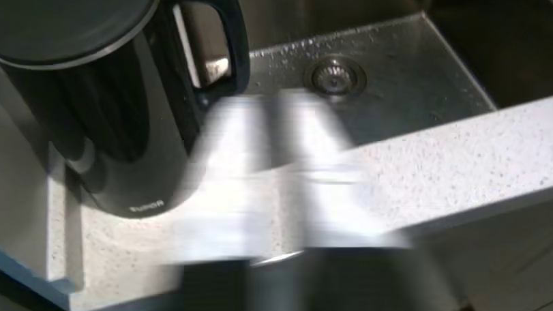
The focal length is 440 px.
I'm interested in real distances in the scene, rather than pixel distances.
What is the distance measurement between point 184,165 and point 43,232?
142 mm

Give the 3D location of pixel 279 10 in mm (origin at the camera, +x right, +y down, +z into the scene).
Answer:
(5, -268, 804)

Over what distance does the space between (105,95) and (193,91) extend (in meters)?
0.116

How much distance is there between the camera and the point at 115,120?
12.91 inches

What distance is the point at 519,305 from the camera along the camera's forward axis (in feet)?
3.141

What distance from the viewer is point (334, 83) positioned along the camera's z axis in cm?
84.2

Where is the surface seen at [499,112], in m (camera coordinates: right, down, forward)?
(0.245, -0.049, 0.513)

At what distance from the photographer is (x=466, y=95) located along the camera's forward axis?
822 millimetres

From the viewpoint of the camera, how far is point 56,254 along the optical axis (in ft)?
1.253

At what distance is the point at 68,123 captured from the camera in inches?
12.62

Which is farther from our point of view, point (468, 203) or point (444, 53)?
point (444, 53)

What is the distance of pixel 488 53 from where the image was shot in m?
0.783

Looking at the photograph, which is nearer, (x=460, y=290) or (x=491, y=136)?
(x=491, y=136)

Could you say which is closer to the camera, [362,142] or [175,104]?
[175,104]

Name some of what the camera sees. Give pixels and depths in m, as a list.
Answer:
- kettle (97,84): 0.293 m

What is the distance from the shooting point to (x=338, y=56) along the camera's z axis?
87.3 centimetres

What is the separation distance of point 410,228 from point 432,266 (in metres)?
0.290

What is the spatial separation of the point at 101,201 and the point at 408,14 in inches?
28.81
